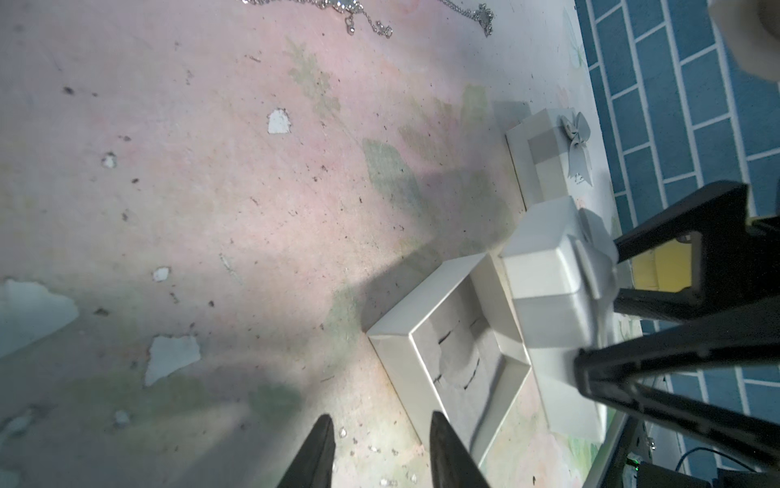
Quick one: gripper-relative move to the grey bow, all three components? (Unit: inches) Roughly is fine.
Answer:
7 inches to the right, 3 inches up, 8 inches forward
